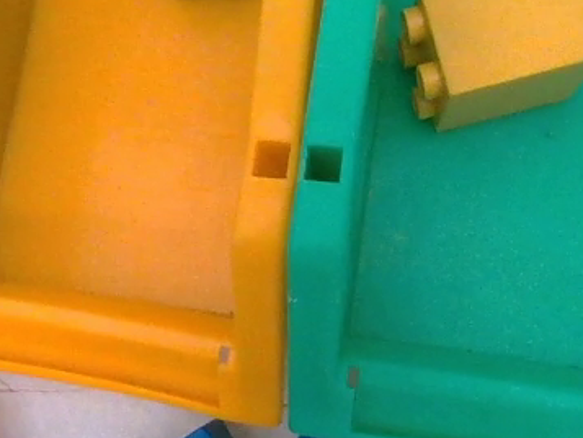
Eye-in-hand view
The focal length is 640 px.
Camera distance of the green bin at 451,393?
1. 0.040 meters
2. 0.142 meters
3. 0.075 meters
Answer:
2
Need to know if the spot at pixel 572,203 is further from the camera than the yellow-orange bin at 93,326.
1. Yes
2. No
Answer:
1
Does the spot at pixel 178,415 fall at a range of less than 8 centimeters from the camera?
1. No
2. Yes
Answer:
1
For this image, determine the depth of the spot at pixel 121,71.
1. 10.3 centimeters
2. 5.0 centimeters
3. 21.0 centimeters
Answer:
3
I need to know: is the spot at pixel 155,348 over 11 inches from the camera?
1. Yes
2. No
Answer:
2
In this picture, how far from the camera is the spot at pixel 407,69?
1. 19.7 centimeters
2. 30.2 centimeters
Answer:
1
